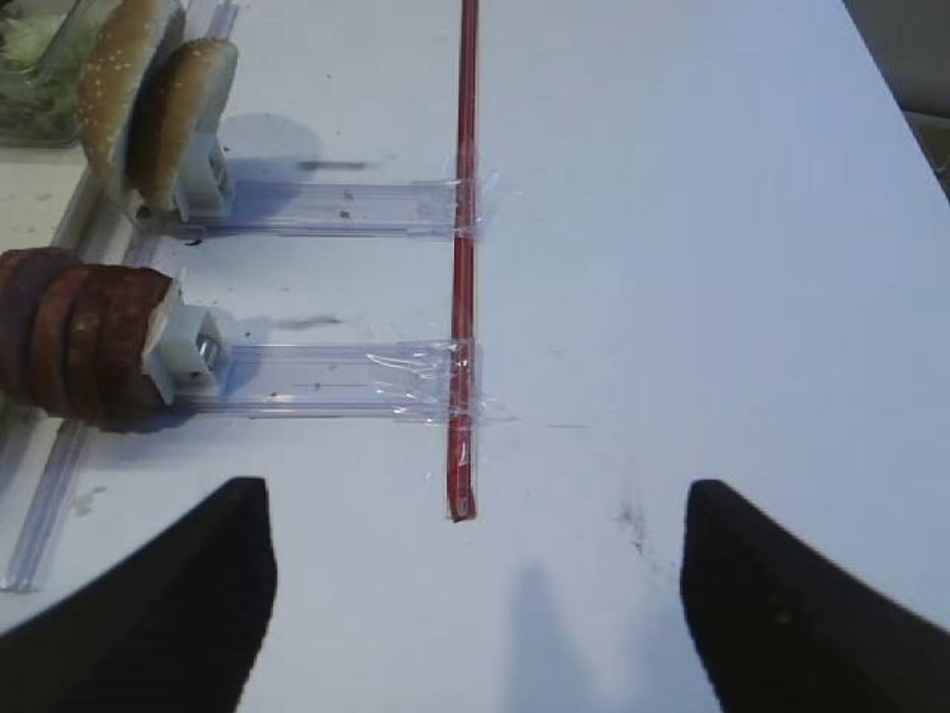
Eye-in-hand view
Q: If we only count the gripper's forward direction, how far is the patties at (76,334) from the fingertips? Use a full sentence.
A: The approach depth from the fingertips to the patties at (76,334) is about 15.7 centimetres.
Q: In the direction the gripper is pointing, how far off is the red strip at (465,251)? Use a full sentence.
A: The red strip at (465,251) lies ahead of the gripper tips, along the gripper axis, by 26.8 centimetres.
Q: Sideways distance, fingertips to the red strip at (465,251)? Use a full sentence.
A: In the left-right direction, the red strip at (465,251) is displaced from the claw by 0.5 centimetres left.
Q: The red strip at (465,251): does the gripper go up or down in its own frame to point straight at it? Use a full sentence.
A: In the end effector's frame, the vertical direction toward the red strip at (465,251) is down.
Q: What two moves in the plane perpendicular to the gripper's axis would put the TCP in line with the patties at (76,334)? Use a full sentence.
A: The in-plane displacement from the gripper axis to the patties at (76,334) amounts to 15.0 centimetres left and 2.7 centimetres down.
